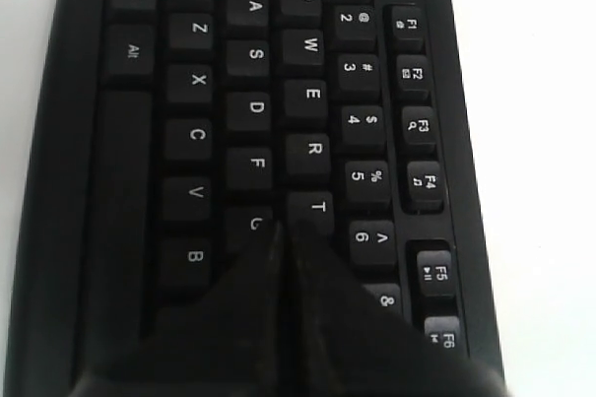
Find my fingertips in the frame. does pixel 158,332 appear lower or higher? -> lower
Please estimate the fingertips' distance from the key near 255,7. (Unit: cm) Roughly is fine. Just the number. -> 9
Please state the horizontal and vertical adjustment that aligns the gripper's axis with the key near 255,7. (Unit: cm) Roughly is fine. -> 1 to the left, then 6 up
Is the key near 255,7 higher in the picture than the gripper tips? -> yes
